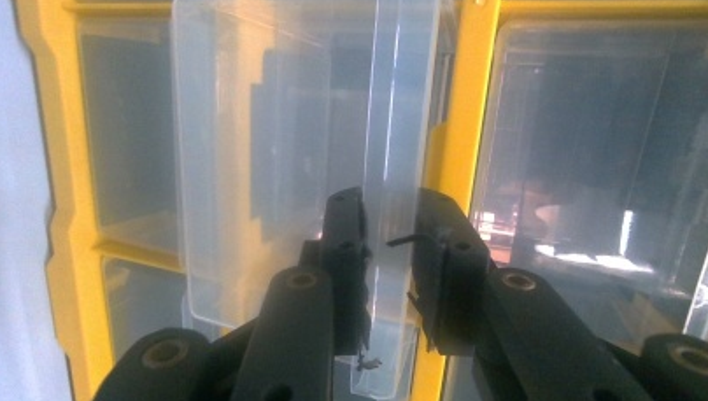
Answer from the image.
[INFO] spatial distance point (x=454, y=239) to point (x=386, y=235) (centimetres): 2.1
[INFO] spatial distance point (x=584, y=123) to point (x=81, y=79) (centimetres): 24.3
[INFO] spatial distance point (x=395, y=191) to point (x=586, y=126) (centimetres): 13.4
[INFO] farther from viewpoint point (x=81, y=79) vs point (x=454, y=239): point (x=81, y=79)
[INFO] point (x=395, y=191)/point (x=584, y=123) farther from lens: point (x=584, y=123)
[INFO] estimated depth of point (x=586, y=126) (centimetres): 17.9
